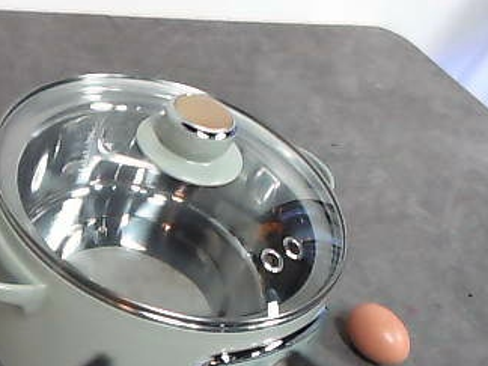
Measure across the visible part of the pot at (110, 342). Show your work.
Real span ≈ 17.1 cm
Opposite edges: (91, 356), (218, 101)
Span in pixels = √((218 − 91)² + (356 − 101)²) = 285 px
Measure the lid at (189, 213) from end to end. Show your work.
Real span ≈ 23.0 cm
Opposite edges: (4, 121), (330, 284)
Span in pixels = √((330 − 4)² + (284 − 121)²) = 364 px
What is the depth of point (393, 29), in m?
1.228
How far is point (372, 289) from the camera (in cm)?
65.3
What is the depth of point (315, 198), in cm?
50.4
